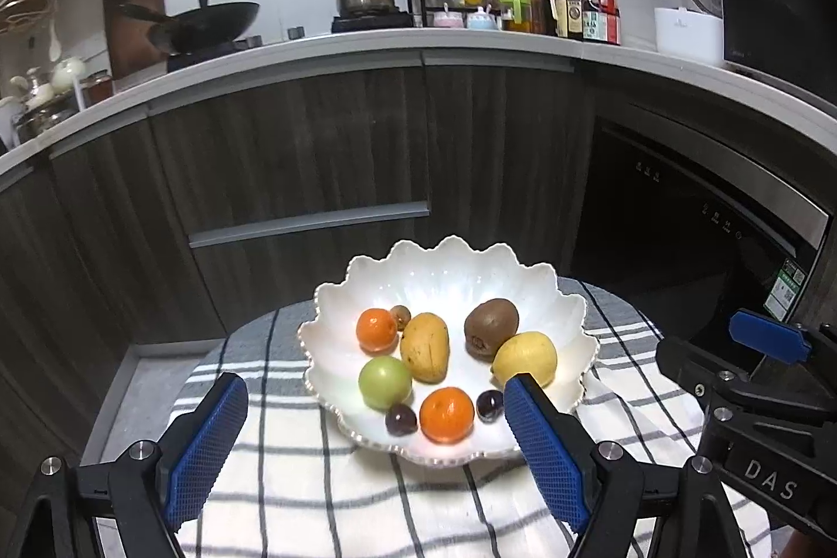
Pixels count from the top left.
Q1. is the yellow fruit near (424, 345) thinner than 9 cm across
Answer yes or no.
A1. Yes.

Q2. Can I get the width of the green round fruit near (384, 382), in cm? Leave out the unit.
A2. 5

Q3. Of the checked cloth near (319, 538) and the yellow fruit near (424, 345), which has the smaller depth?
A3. checked cloth

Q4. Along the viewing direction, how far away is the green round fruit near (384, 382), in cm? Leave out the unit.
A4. 30

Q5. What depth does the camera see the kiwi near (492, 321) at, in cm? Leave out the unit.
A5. 33

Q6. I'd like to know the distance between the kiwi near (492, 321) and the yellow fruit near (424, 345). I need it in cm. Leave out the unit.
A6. 7

